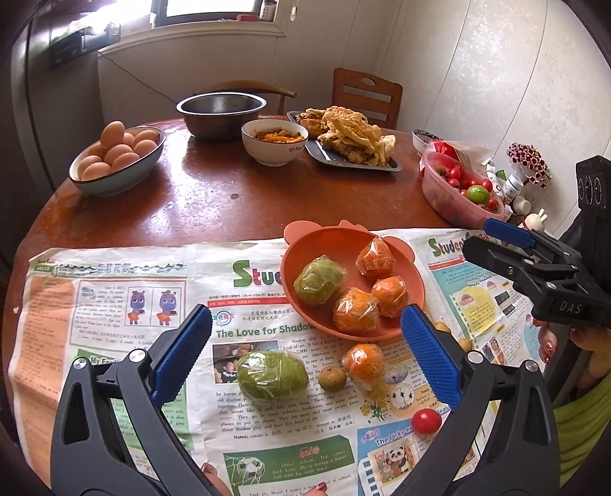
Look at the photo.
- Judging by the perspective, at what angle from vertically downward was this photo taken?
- 42 deg.
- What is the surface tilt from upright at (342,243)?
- 50 deg.
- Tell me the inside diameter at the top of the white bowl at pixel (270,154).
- 11 centimeters.
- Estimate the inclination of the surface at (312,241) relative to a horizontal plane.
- 45 deg.
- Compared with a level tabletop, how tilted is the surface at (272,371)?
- 16 deg.
